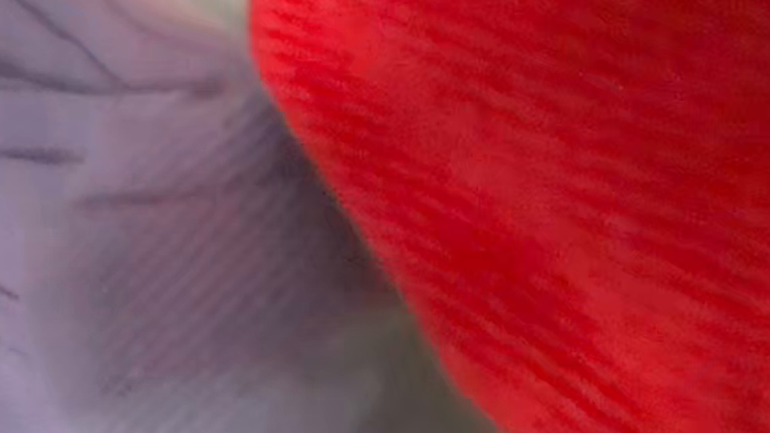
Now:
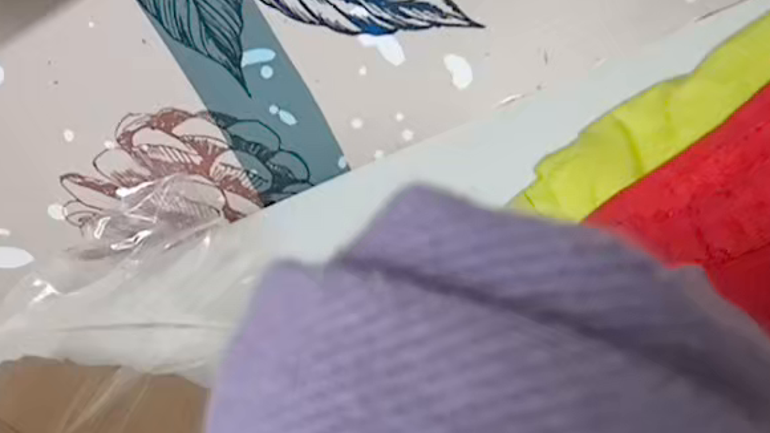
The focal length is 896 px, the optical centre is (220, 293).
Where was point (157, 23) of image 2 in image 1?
out of view
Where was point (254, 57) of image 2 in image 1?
out of view
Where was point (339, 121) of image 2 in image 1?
out of view
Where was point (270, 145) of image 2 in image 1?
out of view
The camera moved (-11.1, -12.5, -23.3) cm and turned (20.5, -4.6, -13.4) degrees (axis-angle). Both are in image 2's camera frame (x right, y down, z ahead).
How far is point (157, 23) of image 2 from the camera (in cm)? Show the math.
In image 1: out of view, so can't triangulate
Estimated depth ≈ 72.0 cm
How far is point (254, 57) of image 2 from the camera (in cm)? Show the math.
In image 1: out of view, so can't triangulate
Estimated depth ≈ 72.8 cm
